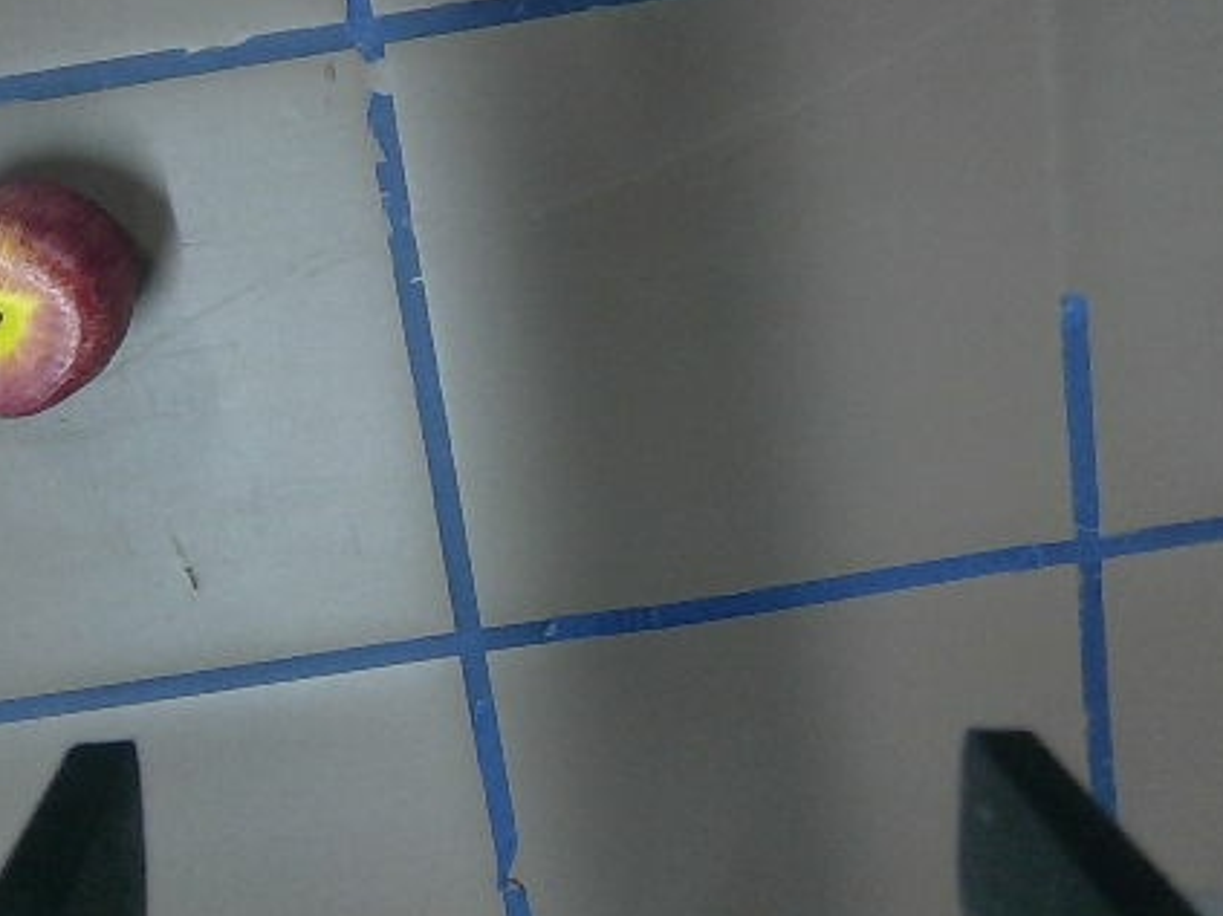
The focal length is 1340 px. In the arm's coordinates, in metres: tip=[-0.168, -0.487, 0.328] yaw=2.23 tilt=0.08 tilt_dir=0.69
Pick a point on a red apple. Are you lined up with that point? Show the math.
Red apple: at (15, 284)
Spot straight below the gripper: (475, 267)
Gap right in the picture ~ -0.147 m
Gap up in the picture ~ 0.011 m
Picture right, in the arm's axes = (cos(yaw), sin(yaw)) = (cos(2.23), sin(2.23)) = (-0.612, 0.790)
Picture up, in the arm's axes = (-sin(yaw), cos(yaw)) = (-0.790, -0.612)
Move = gap right * picture right + gap up * picture up = -0.147 * (-0.612, 0.790) + 0.011 * (-0.790, -0.612) = (0.081, -0.123) m
New position = tip + move = (-0.168, -0.487) + (0.081, -0.123) = (-0.087, -0.610) m
Distance to move = sqrt(0.081**2 + (-0.123)**2) = 0.147 m
Lined up (within 0.02 m)? 0.147 >= 0.02, so no
